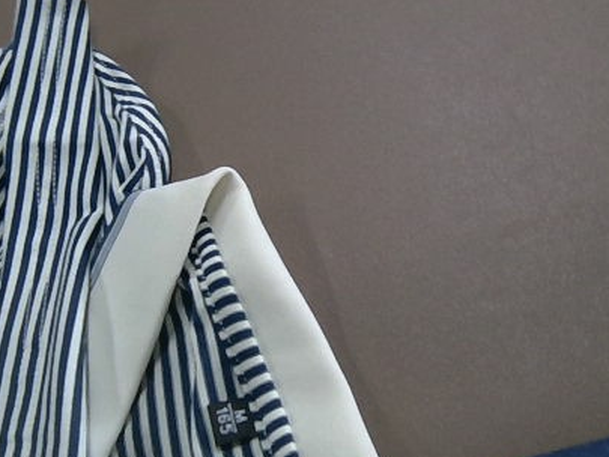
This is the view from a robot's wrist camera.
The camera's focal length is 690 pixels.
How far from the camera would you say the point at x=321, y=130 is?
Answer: 0.280 m
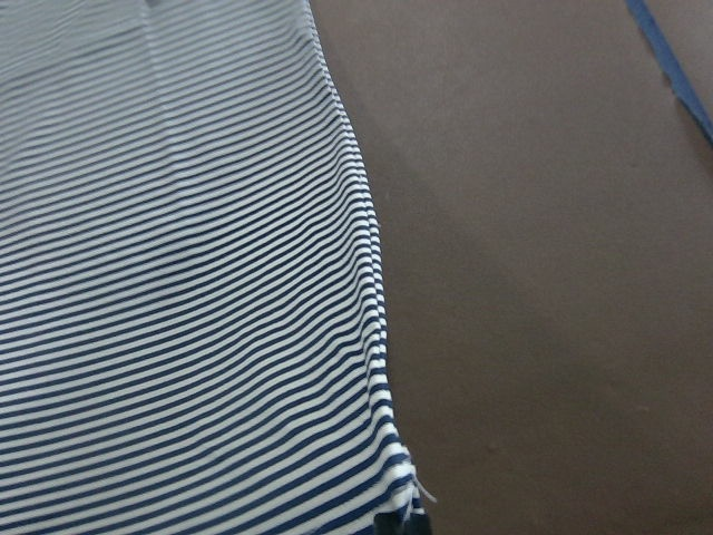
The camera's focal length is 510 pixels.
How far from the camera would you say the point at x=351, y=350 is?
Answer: 0.253 m
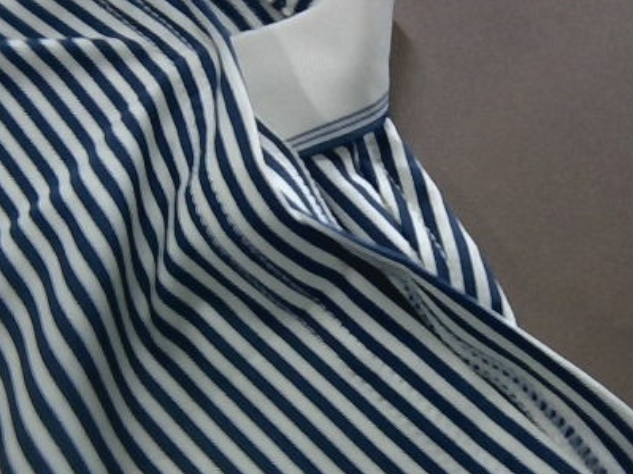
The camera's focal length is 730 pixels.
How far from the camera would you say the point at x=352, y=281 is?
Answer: 0.172 m
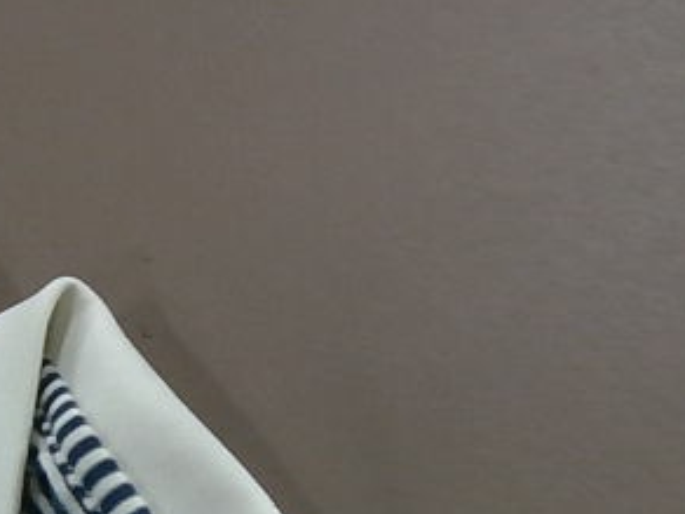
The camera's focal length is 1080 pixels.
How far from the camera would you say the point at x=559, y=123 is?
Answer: 0.248 m
